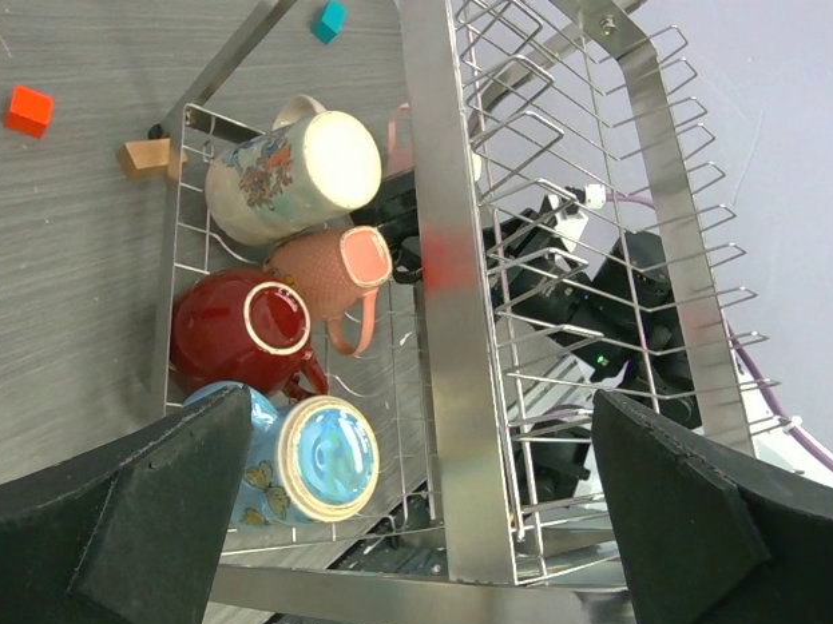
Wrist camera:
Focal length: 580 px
If this photo were printed and then turned round through a full circle, which side would the red mug @ (242, 320) be on, right or left?
Answer: left
If the light blue mug @ (309, 481) were moved across to the opposite side of the gripper, which way would it go in the image, left or right?
Answer: right
